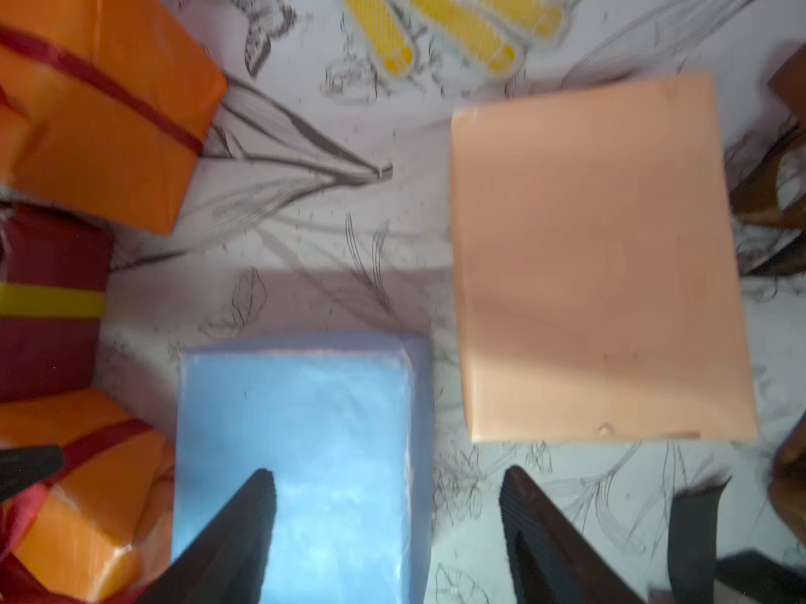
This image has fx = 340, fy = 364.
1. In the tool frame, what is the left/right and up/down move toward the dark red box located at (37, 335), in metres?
It's 0.251 m left and 0.044 m down.
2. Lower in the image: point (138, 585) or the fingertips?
In the image, point (138, 585) appears lower than the fingertips.
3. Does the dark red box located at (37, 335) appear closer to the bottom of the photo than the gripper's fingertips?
Nope.
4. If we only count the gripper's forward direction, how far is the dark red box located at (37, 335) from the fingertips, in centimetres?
14.0 cm more.
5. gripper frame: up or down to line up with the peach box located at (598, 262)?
Move the gripper up.
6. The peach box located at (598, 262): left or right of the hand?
The peach box located at (598, 262)? right.
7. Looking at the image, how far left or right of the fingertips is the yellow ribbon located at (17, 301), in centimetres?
It's 25.1 cm left.
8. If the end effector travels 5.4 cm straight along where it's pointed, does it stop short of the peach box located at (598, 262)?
Yep
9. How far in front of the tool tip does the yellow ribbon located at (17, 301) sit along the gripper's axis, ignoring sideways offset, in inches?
That'd be 5.4 in.
